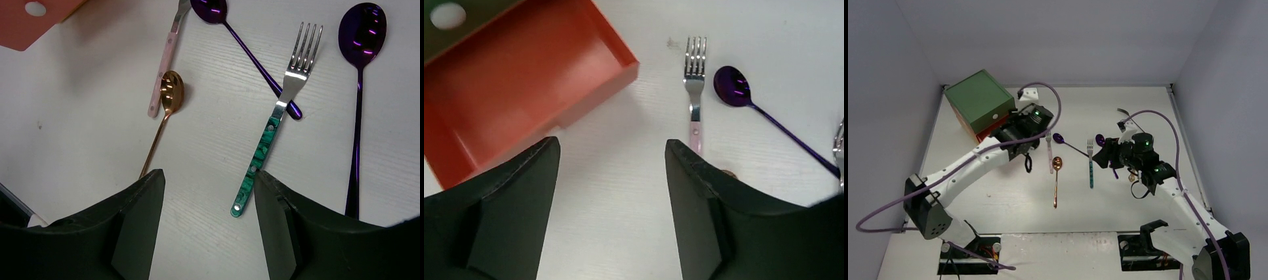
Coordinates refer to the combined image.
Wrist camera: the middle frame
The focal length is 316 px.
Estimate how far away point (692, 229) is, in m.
0.094
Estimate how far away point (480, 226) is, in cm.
7.1
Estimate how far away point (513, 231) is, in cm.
9.1
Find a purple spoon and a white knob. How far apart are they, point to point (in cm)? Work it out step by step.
Purple spoon: pixel (735, 88), depth ≈ 35.2 cm
White knob: pixel (448, 15), depth ≈ 20.3 cm
Offset across the image ≈ 24.3 cm
Depth offset = 35.2 − 20.3 = 14.9 cm
Total distance = √(offset across the image² + depth offset²) = √(24.3² + 14.9²) = 28.5 cm
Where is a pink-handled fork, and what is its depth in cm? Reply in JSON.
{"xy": [694, 92], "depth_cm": 37.2}
